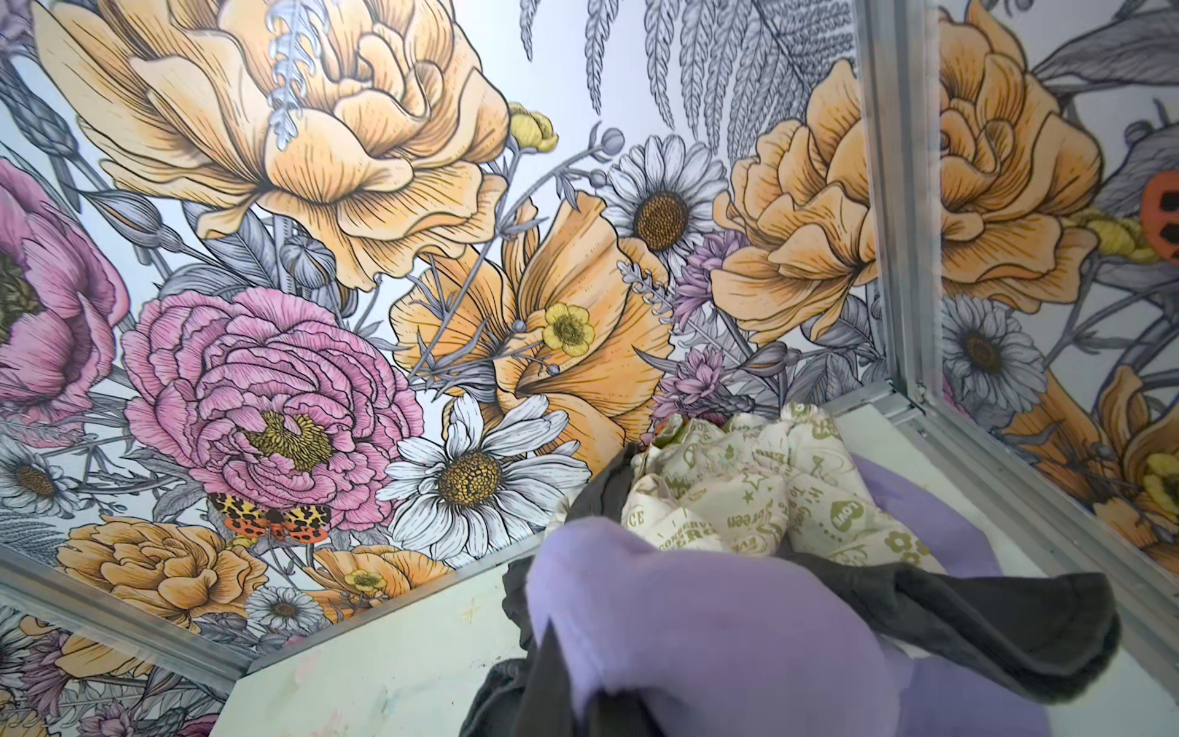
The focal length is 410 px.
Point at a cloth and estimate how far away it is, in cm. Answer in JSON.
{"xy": [739, 487], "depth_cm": 43.2}
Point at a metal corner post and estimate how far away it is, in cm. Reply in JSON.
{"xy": [894, 24], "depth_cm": 32.3}
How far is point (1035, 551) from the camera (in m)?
0.341
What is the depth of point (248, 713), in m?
0.670
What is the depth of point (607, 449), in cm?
56.6
